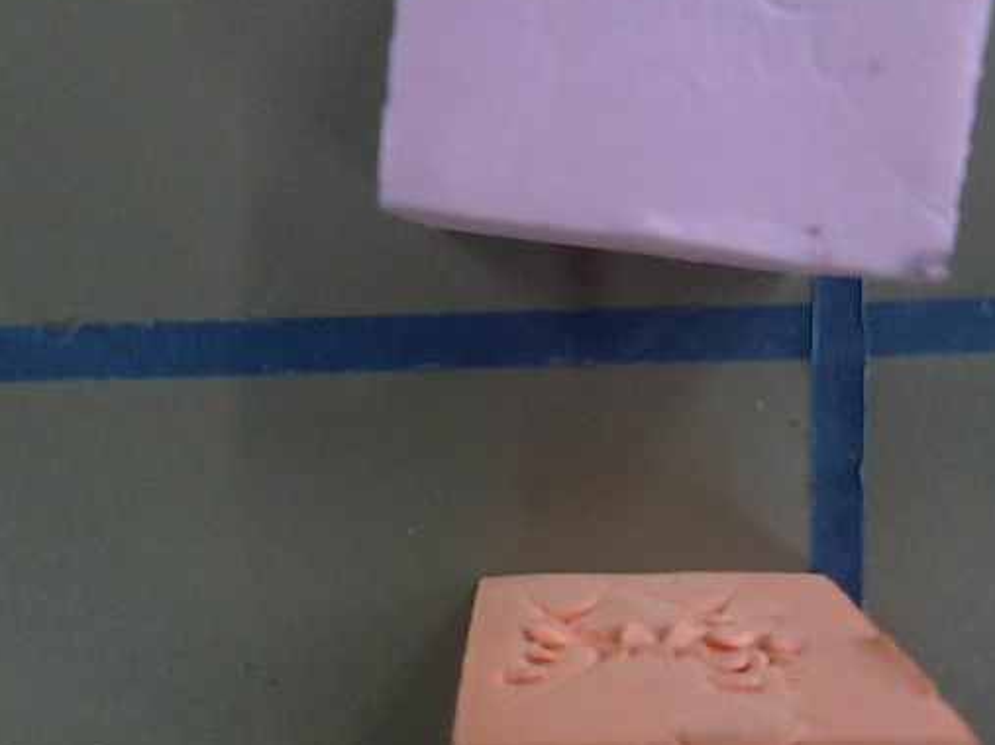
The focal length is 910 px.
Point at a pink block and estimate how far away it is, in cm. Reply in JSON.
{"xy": [699, 69], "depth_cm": 9.5}
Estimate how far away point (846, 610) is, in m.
0.144
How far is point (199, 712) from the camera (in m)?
0.163
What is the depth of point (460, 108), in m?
0.095
